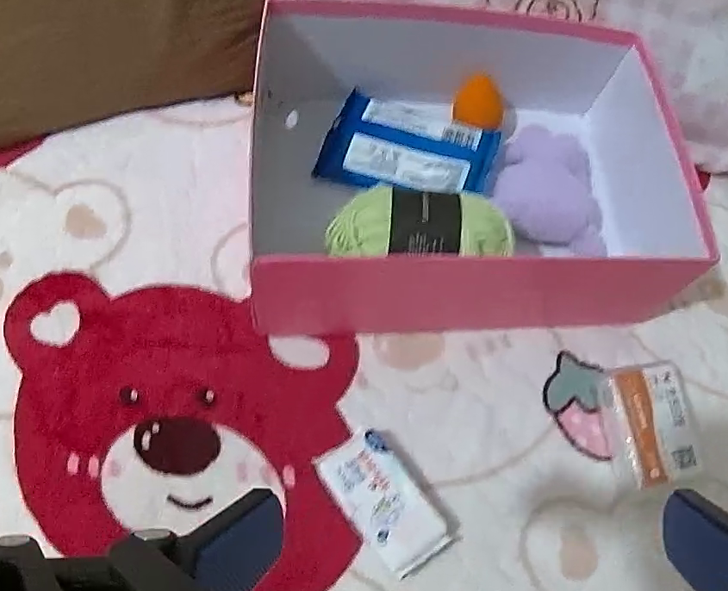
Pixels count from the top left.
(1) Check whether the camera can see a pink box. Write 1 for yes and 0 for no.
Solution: 1
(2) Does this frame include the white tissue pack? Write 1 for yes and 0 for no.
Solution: 1
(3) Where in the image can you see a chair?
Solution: Can't see any chair
